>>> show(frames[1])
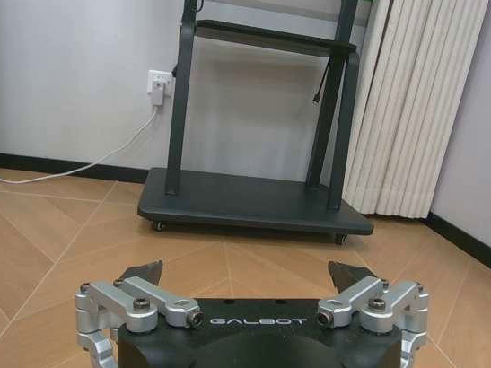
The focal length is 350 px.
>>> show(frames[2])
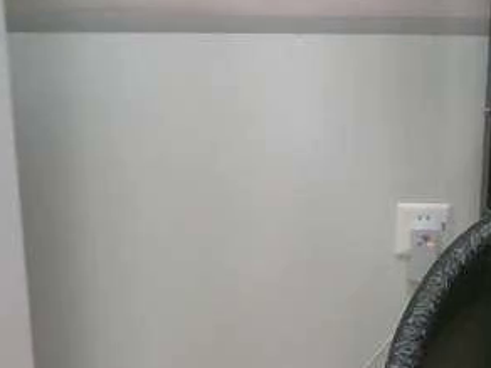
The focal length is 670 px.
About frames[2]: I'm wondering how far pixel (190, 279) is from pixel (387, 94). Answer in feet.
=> ~1.4 ft.
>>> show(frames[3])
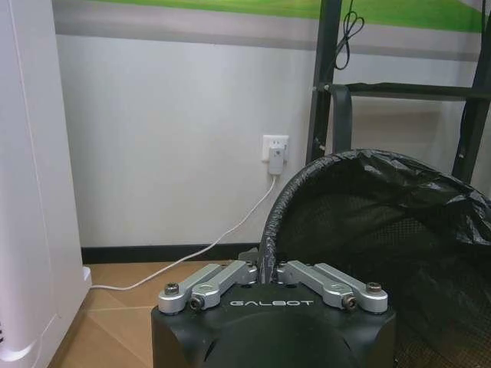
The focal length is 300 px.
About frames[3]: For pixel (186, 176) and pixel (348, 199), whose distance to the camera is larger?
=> Pixel (186, 176).
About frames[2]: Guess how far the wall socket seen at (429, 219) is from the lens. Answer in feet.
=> ~3.4 ft.
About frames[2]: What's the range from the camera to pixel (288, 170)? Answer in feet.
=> ~3.5 ft.
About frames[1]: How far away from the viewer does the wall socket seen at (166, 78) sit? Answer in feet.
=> ~4.2 ft.
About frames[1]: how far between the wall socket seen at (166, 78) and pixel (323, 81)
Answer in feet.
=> ~1.9 ft.
